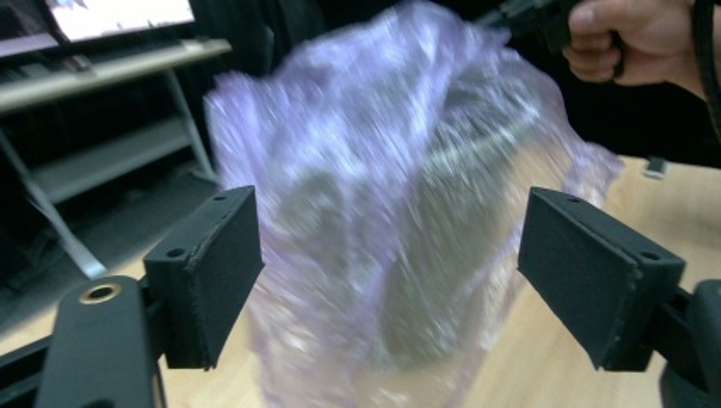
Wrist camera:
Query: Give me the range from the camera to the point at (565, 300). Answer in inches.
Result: 3.5 inches
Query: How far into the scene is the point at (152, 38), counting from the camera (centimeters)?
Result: 181.5 centimeters
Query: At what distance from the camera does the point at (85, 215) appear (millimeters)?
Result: 1886 millimeters
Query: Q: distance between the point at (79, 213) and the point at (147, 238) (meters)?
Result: 0.470 meters
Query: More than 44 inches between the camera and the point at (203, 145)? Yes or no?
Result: yes
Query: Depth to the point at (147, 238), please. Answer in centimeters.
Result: 171.8 centimeters
